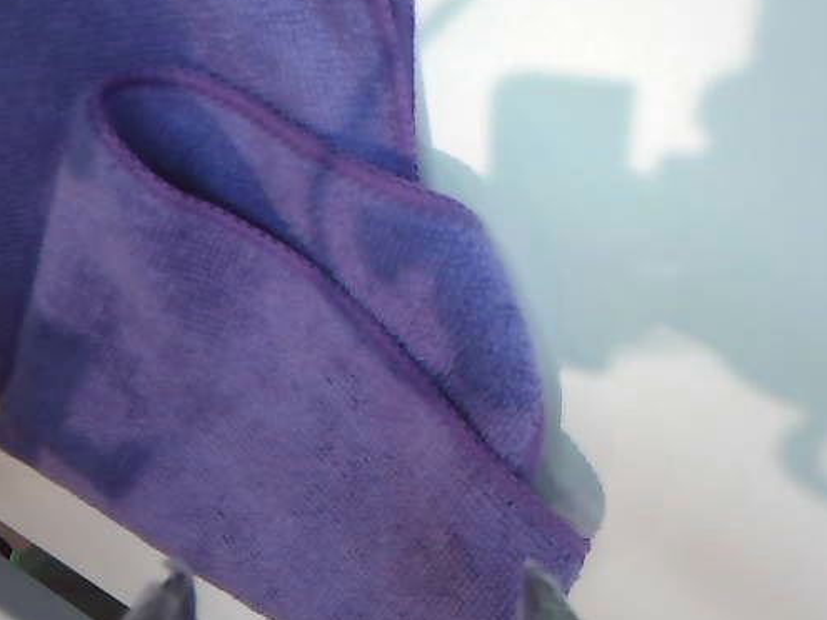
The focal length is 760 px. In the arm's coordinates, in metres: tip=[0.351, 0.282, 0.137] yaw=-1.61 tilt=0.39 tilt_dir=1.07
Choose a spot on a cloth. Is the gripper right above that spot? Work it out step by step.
Cloth: pixel (225, 349)
Going straight down, the gripper lands at: (519, 333)
Offset right in the image: about -0.076 m
Offset up in the image: about -0.019 m
Image right, in the arm's axes = (cos(yaw), sin(yaw)) = (cos(-1.61), sin(-1.61)) = (-0.039, -0.999)
Image up, in the arm's axes = (-sin(yaw), cos(yaw)) = (0.999, -0.039)
Move = offset right * image right + offset up * image up = -0.076 * (-0.039, -0.999) + (-0.019) * (0.999, -0.039) = (-0.016, 0.077) m
Target = tip + move = (0.351, 0.282) + (-0.016, 0.077) = (0.335, 0.359) m
Distance to move = sqrt((-0.016)^2 + 0.077^2) = 0.079 m
Lined up (within 0.02 m)? 0.079 >= 0.02, so no
